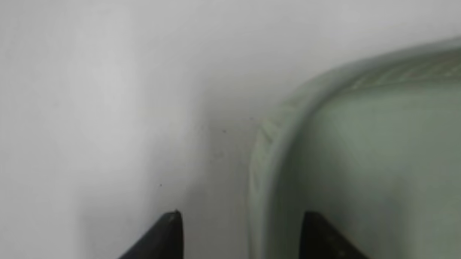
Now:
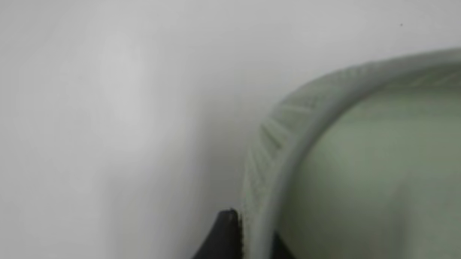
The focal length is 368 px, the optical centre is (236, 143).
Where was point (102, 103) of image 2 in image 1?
[83, 136]
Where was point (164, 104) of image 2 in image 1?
[160, 135]
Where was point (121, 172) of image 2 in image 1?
[109, 219]
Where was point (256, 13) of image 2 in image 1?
[276, 17]
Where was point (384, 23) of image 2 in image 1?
[442, 26]
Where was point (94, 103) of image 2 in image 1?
[73, 136]
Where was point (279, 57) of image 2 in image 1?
[306, 72]
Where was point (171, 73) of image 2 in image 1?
[168, 96]
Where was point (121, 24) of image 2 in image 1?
[104, 36]
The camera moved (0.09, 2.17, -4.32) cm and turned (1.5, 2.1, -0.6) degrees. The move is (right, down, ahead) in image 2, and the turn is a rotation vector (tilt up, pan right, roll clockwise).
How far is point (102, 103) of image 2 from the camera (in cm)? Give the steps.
In image 1: (83, 136)
Lens distortion: small
Corrected for the turn = (83, 136) rotated by (-1.5, -2.1, 0.6) degrees = (67, 144)
Shift in y = 144 − 103 = 41 px
Pixels from centre = 144 − 143 = 1 px
Depth = (focal length × move down − pixels from centre × move ahead) ÷ shift = (368 × 2.17 − 1 × (-4.32)) ÷ 41 = (798.56 − (-4.32)) ÷ 41 = 802.88 ÷ 41 = 19.6 cm
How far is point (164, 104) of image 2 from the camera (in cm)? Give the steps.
In image 1: (160, 135)
Lens distortion: small
Corrected for the turn = (160, 135) rotated by (-1.5, -2.1, 0.6) degrees = (146, 144)
Shift in y = 144 − 104 = 40 px
Pixels from centre = 144 − 143 = 1 px
Depth = (focal length × move down − pixels from centre × move ahead) ÷ shift = (368 × 2.17 − 1 × (-4.32)) ÷ 40 = (798.56 − (-4.32)) ÷ 40 = 802.88 ÷ 40 = 20.1 cm
